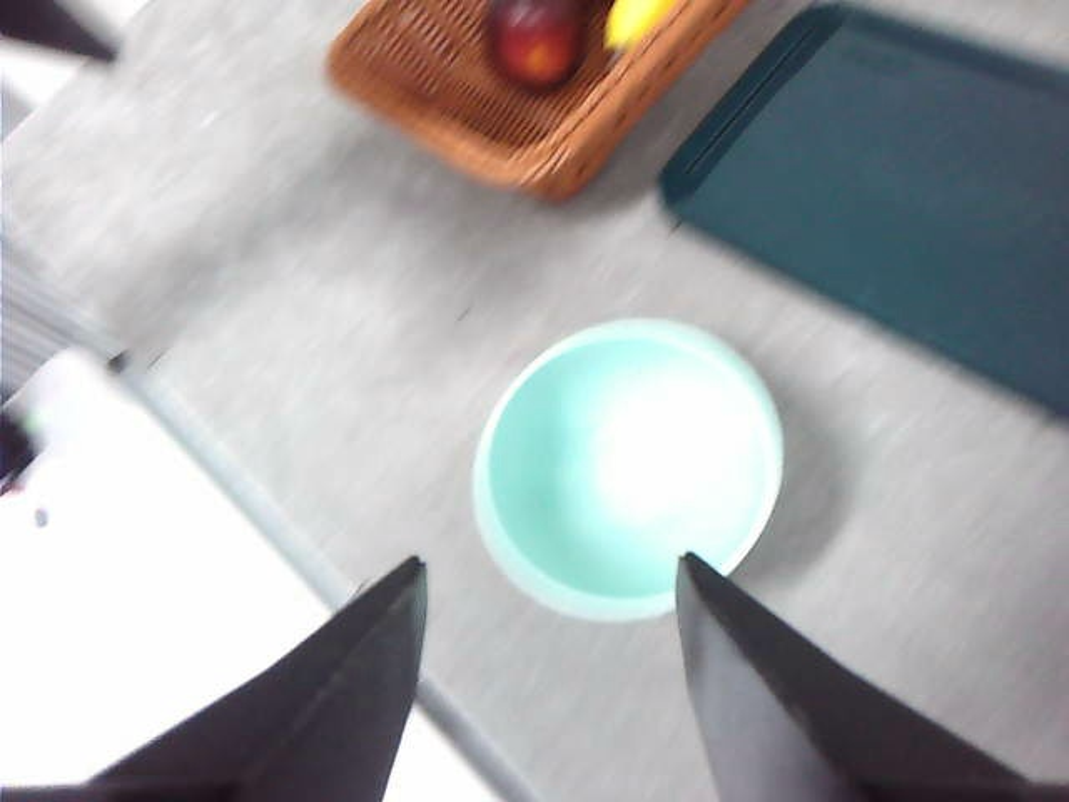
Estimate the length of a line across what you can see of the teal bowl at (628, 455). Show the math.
Physical size: about 13.1 cm
Edge pixels: (492, 554), (761, 382)
Size in the image = sqrt((761 - 492)^2 + (554 - 382)^2) = 319 px
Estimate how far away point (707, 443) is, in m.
0.342
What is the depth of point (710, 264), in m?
0.380
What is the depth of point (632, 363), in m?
0.329
